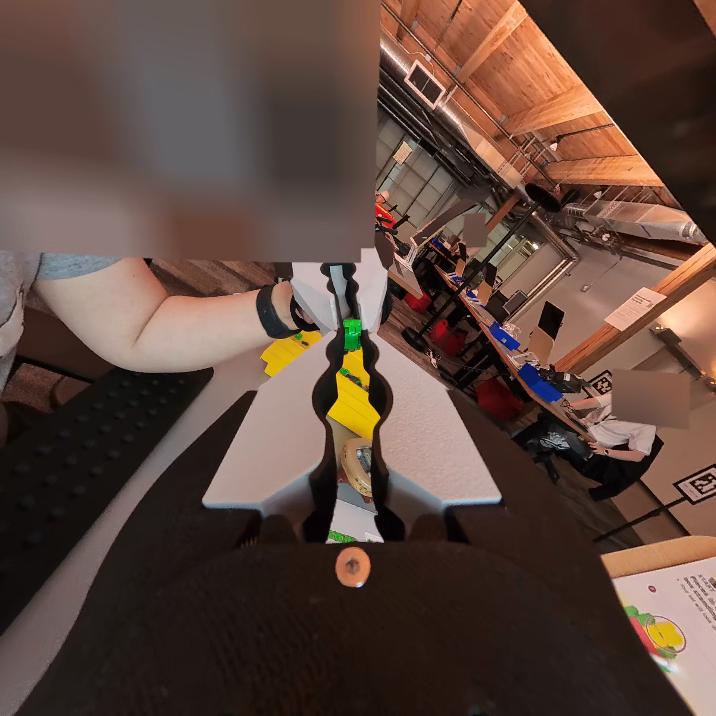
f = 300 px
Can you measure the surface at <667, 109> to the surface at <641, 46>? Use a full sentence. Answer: The distance of the surface at <667, 109> from the surface at <641, 46> is about 0.45 metres.
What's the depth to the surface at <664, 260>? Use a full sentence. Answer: Seen from the camera, the surface at <664, 260> lies at a depth of 4.75 metres.
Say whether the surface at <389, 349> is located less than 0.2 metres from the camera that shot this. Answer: Yes
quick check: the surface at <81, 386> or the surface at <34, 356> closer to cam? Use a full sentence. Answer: Weighing the surface at <81, 386> against the surface at <34, 356> for camera distance, the nearer is the surface at <34, 356>.
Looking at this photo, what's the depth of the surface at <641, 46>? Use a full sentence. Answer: Measured from the camera, the surface at <641, 46> is 1.93 metres away.
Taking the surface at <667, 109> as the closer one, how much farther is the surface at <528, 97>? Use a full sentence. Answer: Behind the surface at <667, 109>, at a greater camera distance, sits the surface at <528, 97>, by 2.67 metres.
